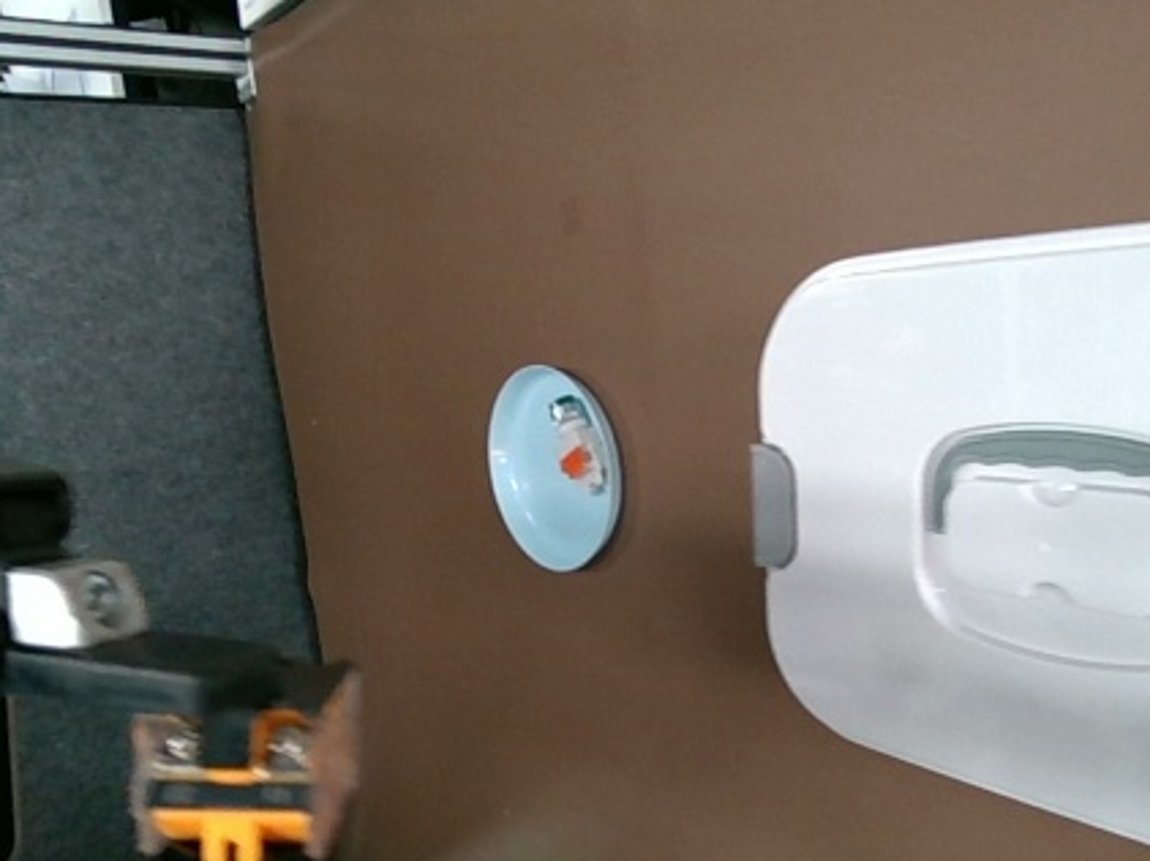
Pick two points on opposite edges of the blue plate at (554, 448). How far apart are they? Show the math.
Physical span ≈ 18.1 cm
Edge pixels: (554, 369), (554, 568)
Span in the image = 568 - 369 = 199 px
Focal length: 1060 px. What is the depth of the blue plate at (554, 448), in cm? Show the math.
Distance = focal length * physical span / span in the image = 1060 * 18.1 / 199 = 96.4 cm
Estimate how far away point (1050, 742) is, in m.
0.448
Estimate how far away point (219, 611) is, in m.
1.485
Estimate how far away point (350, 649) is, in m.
1.445
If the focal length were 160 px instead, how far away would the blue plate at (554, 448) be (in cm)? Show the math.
Distance = focal length * physical span / span in the image = 160 * 18.1 / 199 = 14.6 cm
